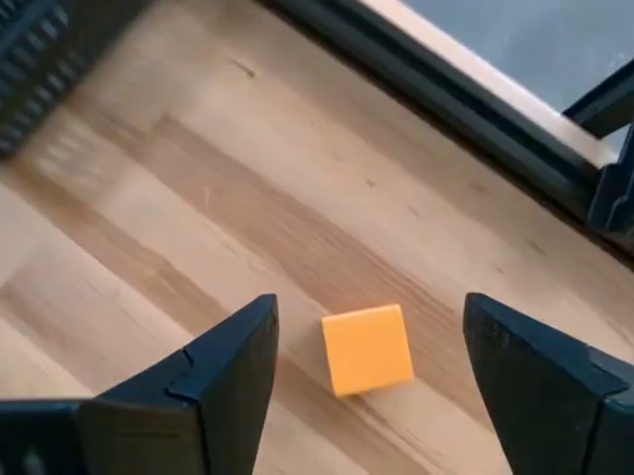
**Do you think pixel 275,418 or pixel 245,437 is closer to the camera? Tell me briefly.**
Pretty sure it's pixel 245,437.

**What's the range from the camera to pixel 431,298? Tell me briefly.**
19.1 cm, roughly.

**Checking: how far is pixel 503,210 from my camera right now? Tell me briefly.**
Approximately 19.7 cm.

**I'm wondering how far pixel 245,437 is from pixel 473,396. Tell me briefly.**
Just about 13.6 cm.

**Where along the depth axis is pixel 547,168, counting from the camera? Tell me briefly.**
The depth is 18.0 cm.

